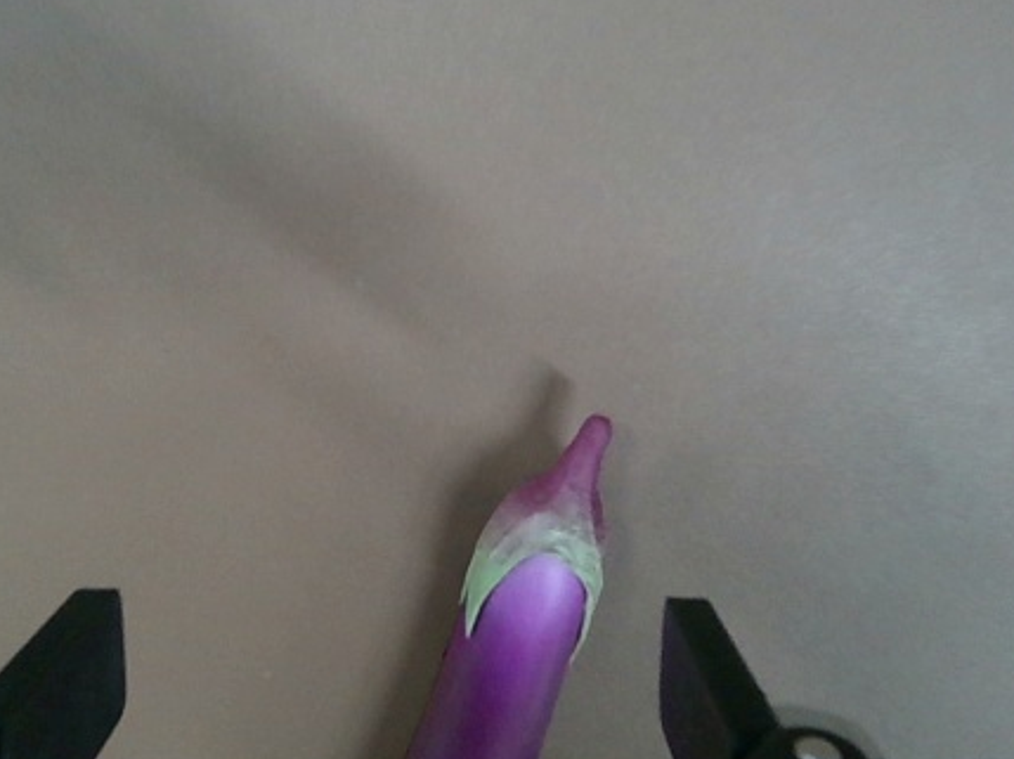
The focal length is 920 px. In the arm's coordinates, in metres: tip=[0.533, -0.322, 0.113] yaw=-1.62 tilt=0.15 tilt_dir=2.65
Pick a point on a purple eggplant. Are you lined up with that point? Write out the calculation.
Purple eggplant: at (511, 686)
Spot straight below the gripper: (441, 426)
Error right in the picture ≈ 0.021 m
Error up in the picture ≈ -0.061 m
Picture right, in the arm's axes = (cos(yaw), sin(yaw)) = (cos(-1.62), sin(-1.62)) = (-0.049, -0.999)
Picture up, in the arm's axes = (-sin(yaw), cos(yaw)) = (0.999, -0.049)
Move = error right × picture right + error up × picture up = 0.021 × (-0.049, -0.999) + (-0.061) × (0.999, -0.049) = (-0.062, -0.018) m
Target = tip + move = (0.533, -0.322) + (-0.062, -0.018) = (0.471, -0.340) m
Length of the move = √((-0.062)² + (-0.018)²) = 0.065 m
Lined up (within 0.02 m)? 0.065 ≥ 0.02, so no
